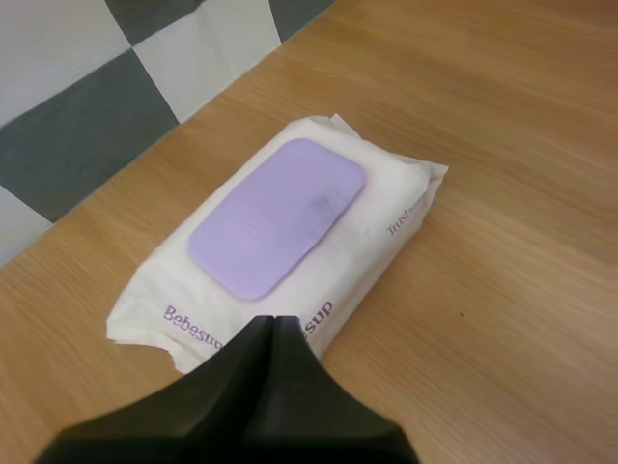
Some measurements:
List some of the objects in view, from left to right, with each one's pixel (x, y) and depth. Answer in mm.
black and white checkerboard: [87, 86]; 309 mm
white wet wipes pack: [306, 227]; 215 mm

